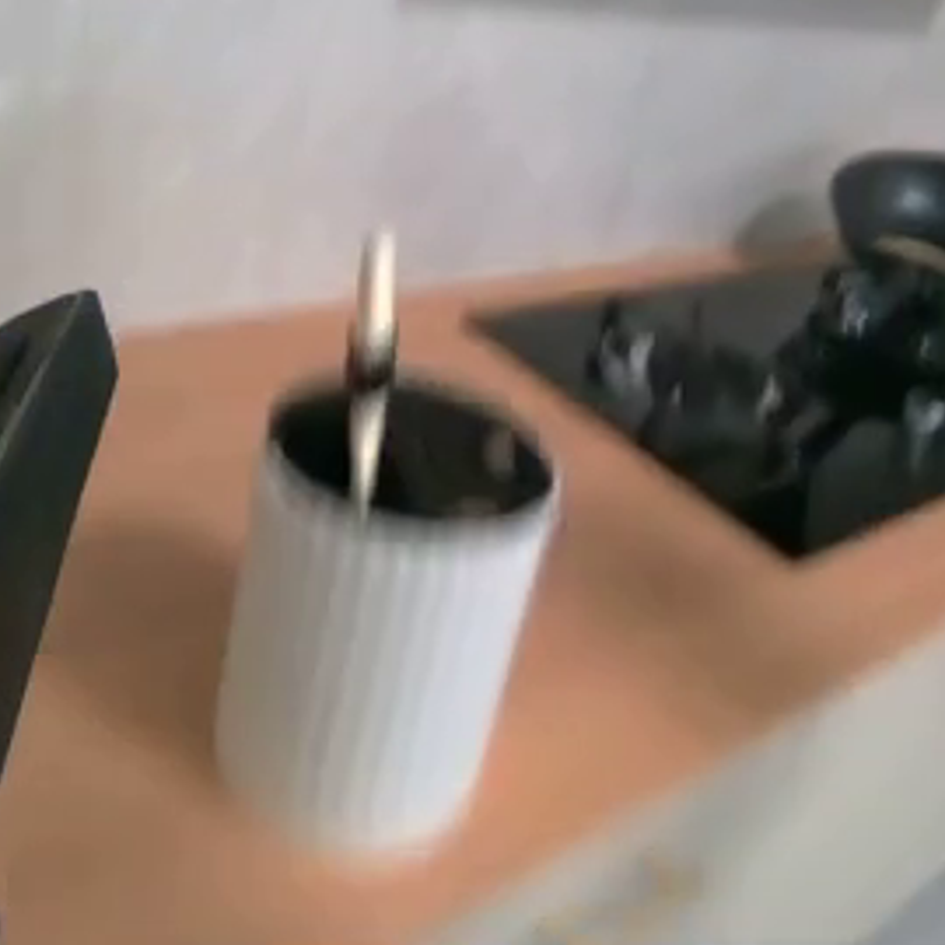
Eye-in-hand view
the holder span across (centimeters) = 13.0
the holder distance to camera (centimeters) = 49.6
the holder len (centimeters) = 22.9
